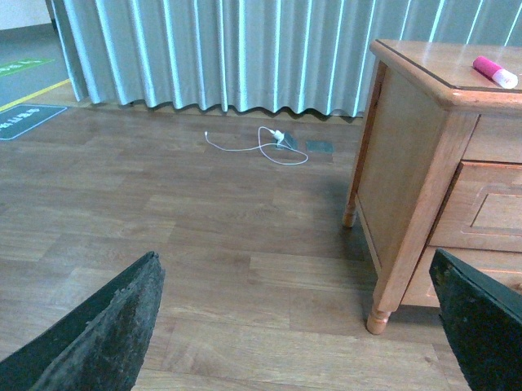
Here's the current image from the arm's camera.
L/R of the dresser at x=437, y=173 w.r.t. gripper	right
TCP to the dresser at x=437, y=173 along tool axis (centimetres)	32.6
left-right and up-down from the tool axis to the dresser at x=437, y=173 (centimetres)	23.4 to the right, then 12.0 down
